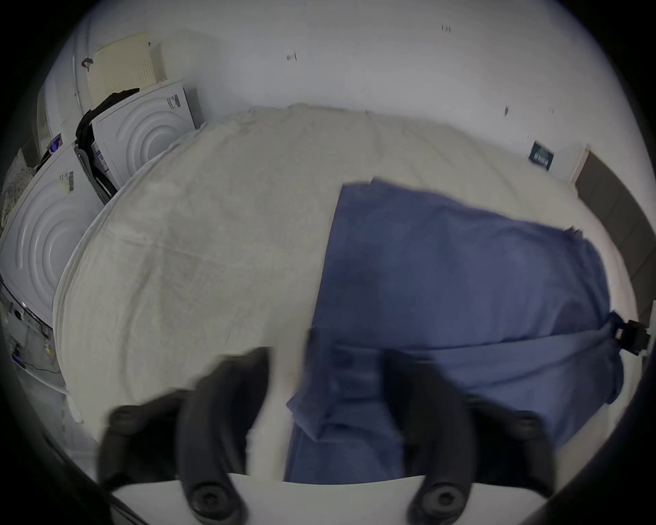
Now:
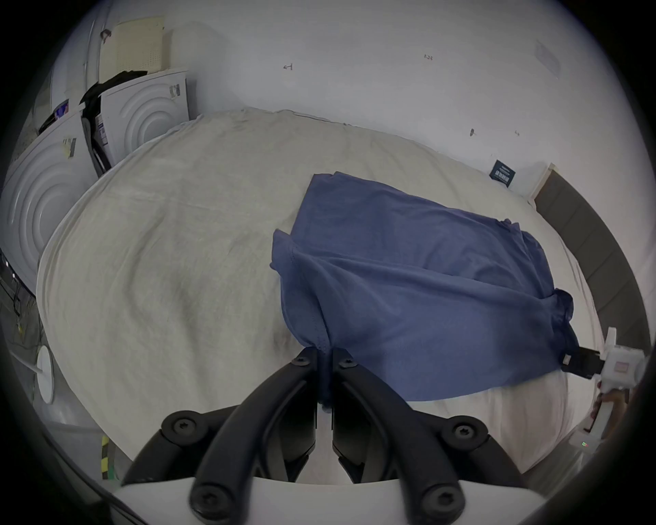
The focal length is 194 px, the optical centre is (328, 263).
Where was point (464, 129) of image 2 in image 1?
[495, 107]
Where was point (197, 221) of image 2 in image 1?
[185, 280]
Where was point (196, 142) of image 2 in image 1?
[195, 156]
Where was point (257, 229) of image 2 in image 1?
[265, 296]
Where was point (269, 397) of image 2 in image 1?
on the gripper
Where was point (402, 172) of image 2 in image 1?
[453, 169]
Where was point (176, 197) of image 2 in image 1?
[164, 239]
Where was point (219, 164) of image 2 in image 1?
[215, 183]
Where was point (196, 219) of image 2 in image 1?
[184, 278]
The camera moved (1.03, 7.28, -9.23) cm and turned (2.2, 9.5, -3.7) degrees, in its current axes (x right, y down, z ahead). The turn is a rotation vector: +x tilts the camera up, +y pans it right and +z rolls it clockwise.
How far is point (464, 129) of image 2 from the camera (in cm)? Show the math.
Same point in image 1: (495, 107)
Lens distortion: too large to triangulate
Depth by eye ≈ 67.7 cm
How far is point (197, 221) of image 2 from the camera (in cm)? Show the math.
Same point in image 1: (185, 280)
Lens distortion: too large to triangulate
Depth by eye ≈ 23.1 cm
